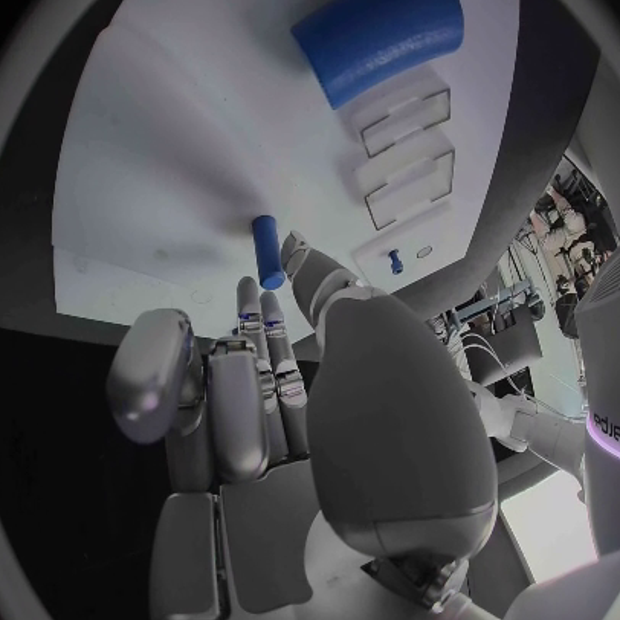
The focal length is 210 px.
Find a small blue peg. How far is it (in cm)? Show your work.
Location: (269, 251)
Edge pixels: (261, 215), (273, 289)
Span in the image = sqrt((273 - 261)^2 + (289 - 215)^2) = 75 px
True span: about 4.3 cm
Distance = focal length * true span / span in the image = 210 * 4.3 / 75 = 12.0 cm
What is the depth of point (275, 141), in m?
0.091
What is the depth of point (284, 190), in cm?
12.1
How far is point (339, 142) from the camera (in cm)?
10.2
